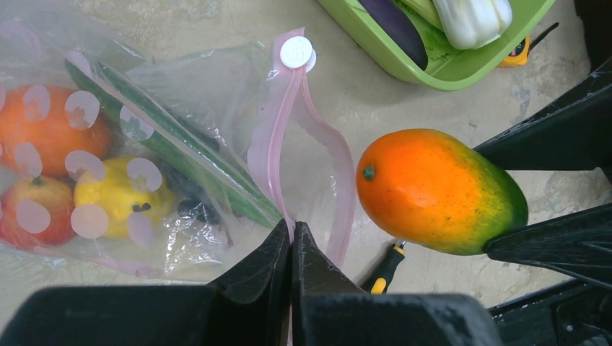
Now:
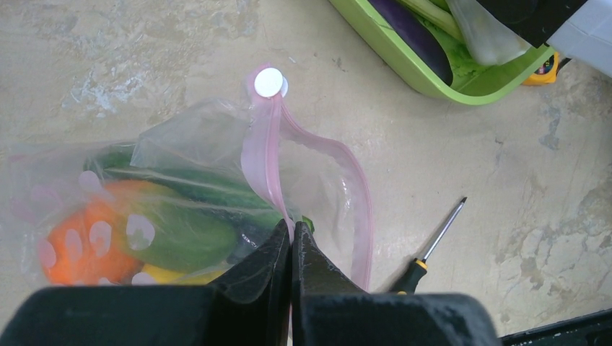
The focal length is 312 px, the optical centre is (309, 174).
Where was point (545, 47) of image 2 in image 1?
[520, 30]
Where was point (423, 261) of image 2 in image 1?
[401, 247]
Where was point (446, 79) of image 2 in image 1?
[420, 62]
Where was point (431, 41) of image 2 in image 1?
[406, 23]
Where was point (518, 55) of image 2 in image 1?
[492, 37]
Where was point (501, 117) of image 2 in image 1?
[474, 99]
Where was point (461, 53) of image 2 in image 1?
[435, 35]
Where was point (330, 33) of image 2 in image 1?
[300, 14]
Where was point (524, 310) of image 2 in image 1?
[495, 286]
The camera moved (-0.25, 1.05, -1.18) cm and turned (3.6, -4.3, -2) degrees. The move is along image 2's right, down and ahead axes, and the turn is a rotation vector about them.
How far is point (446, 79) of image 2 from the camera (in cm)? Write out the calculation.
Match in image 1: (420, 62)
Lens distortion: small
Without the rotation = (420, 62) rotated by (-3.6, 4.3, 2) degrees = (448, 85)
Shift in y = 85 − 79 = 6 px, too small to triangulate
Estimated depth ≈ 33.2 cm
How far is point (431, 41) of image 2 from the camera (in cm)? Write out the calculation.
Match in image 1: (406, 23)
Lens distortion: small
Without the rotation = (406, 23) rotated by (-3.6, 4.3, 2) degrees = (434, 47)
Shift in y = 47 − 41 = 6 px, too small to triangulate
Estimated depth ≈ 32.9 cm
